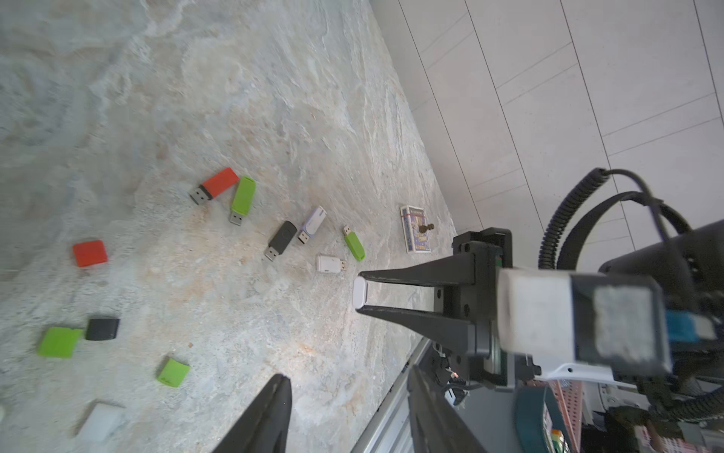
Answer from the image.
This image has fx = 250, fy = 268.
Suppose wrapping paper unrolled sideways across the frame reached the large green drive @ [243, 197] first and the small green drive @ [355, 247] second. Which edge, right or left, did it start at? left
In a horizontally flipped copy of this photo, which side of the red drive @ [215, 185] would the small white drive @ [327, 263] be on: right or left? left
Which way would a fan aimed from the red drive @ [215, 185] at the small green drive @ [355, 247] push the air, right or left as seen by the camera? right
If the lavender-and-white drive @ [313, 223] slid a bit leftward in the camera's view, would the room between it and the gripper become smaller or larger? larger
